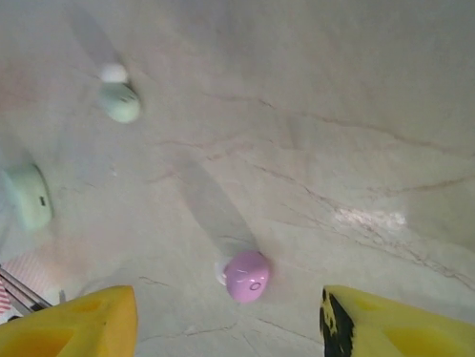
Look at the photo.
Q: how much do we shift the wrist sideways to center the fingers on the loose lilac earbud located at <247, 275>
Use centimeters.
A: 0.8 cm to the right.
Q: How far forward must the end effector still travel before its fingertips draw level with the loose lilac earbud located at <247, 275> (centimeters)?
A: Looks like 3.8 cm.
